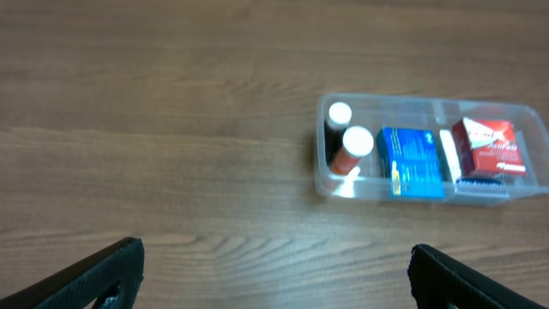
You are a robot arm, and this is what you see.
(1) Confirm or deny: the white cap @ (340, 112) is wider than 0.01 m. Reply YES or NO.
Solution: YES
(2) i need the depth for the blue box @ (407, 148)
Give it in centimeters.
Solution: 43.0 cm
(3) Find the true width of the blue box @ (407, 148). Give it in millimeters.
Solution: 84 mm
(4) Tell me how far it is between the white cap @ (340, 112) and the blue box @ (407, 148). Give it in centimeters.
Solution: 14.8 cm
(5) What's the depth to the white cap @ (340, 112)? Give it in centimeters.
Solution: 35.5 cm
